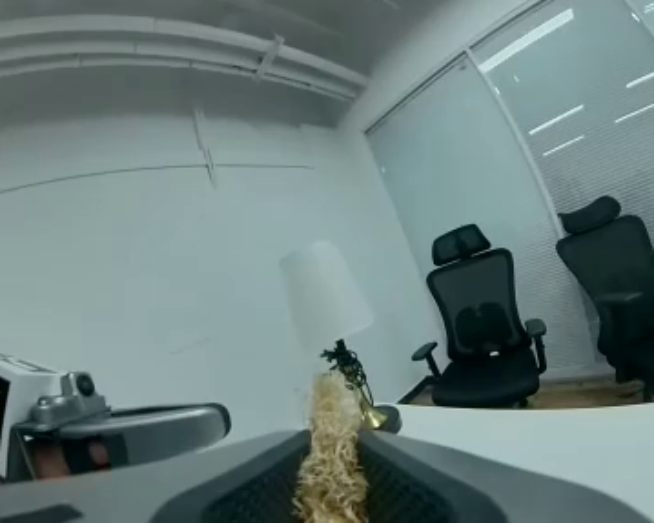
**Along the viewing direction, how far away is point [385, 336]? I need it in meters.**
2.05m

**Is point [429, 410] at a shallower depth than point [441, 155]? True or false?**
true

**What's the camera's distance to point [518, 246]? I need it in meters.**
1.61m

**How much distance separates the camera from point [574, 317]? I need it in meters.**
1.35m

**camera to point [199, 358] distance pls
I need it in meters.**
1.35m

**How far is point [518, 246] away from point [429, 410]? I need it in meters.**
1.62m

